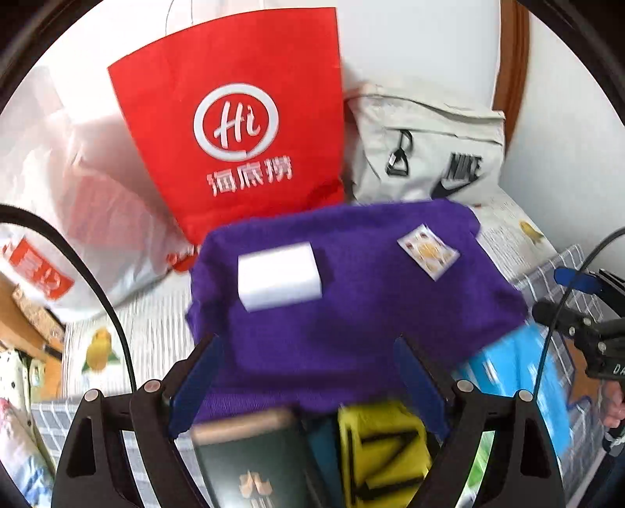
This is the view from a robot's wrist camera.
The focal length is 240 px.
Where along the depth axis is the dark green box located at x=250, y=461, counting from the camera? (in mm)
Approx. 116 millimeters
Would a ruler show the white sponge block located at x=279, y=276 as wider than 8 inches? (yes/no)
No
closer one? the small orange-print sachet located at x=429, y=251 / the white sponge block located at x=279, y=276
The white sponge block
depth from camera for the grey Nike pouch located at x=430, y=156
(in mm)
Approx. 264 millimeters
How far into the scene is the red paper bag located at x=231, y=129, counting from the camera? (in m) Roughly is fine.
Approx. 0.20 meters
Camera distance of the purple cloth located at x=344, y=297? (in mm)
Approx. 251 millimeters
